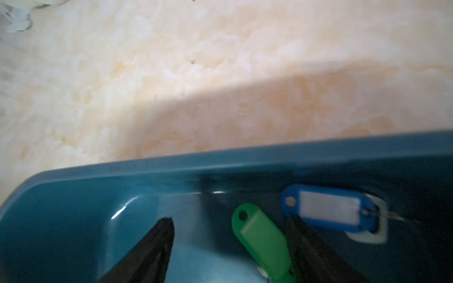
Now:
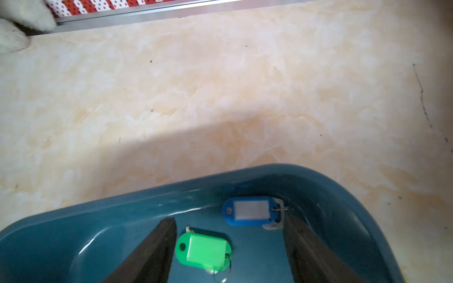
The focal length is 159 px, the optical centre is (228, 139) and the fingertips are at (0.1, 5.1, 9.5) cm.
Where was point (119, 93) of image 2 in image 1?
[156, 41]
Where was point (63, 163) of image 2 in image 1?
[101, 119]
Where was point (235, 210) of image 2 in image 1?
[300, 202]
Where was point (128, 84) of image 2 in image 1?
[167, 31]
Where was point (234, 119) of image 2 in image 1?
[306, 73]
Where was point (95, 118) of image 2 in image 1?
[131, 72]
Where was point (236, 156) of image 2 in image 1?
[305, 127]
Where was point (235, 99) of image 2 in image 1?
[309, 44]
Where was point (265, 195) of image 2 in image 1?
[354, 190]
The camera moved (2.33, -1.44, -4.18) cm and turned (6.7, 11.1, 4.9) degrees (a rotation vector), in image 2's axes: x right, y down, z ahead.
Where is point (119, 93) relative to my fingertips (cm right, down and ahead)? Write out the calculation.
In image 1: (156, 41)
Lens distortion: small, but non-square pixels can throw off triangulation
Depth ≈ 20.2 cm
Right of the camera ≈ -13.9 cm
Down from the camera ≈ -5.5 cm
Offset = (right, down, depth) - fingertips = (-13.9, -5.5, 20.2) - (0.1, 5.1, 9.5) = (-14.0, -10.6, 10.7) cm
Between the fingers? no
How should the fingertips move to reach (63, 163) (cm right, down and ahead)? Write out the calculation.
In image 1: (101, 119)
Lens distortion: small
Corrected for the turn = (101, 119) rotated by (-6.7, -11.1, -4.9) degrees = (40, 150)
Disparity in x = 40 - 63 = -23 px
Pixels from centre = 40 - 228 = -188 px
Depth = (focal length × move right - pixels from centre × move ahead) / disparity = (159 × 2.33 - (-188) × (-4.18)) / (-23) = (370.47 - 785.84) / (-23) = -415.37 / (-23) = 18.1 cm
Right of the camera ≈ -18.9 cm
Down from the camera ≈ 2.6 cm
Offset = (right, down, depth) - fingertips = (-18.9, 2.6, 18.1) - (0.1, 5.1, 9.5) = (-19.0, -2.5, 8.6) cm
Between the fingers? no
